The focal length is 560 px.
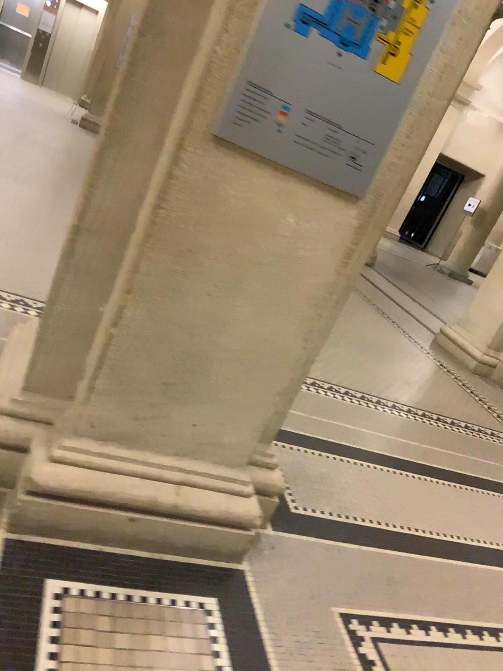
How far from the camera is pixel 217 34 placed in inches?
48.7

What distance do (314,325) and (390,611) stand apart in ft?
3.40

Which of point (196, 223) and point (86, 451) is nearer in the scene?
point (196, 223)

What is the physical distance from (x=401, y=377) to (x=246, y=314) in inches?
121

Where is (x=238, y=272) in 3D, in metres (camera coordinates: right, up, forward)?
(-0.03, 0.15, 1.47)

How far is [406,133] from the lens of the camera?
139cm

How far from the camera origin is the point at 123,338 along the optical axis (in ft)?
4.85

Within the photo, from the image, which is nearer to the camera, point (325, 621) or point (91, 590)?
point (91, 590)

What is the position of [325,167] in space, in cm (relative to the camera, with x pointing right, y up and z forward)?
(18, 40, 139)

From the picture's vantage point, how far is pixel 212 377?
159cm

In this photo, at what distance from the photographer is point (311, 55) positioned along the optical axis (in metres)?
1.27

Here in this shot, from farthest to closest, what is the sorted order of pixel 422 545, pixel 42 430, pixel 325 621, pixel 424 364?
1. pixel 424 364
2. pixel 422 545
3. pixel 325 621
4. pixel 42 430

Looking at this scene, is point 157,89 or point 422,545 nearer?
point 157,89

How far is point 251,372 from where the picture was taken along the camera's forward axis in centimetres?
161

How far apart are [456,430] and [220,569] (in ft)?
8.16

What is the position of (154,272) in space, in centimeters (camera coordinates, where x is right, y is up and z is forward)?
(-24, 14, 141)

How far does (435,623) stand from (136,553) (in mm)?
1063

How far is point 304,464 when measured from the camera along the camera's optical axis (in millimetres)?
2543

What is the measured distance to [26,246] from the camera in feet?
11.7

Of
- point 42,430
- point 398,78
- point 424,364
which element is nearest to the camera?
point 398,78

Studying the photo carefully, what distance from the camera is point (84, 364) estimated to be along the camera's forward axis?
62.6 inches

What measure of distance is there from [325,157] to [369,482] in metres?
1.75

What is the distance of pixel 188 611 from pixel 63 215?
136 inches
